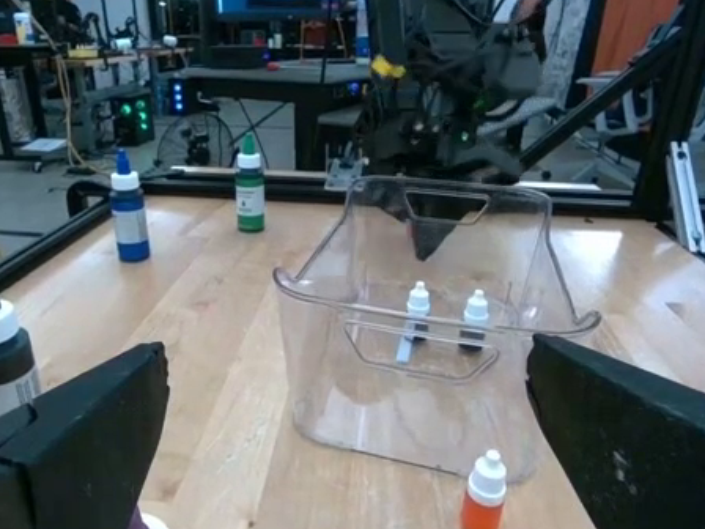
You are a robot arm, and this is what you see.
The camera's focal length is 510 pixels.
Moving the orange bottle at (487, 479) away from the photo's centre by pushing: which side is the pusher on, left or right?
left
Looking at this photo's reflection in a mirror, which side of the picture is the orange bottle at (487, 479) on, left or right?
left
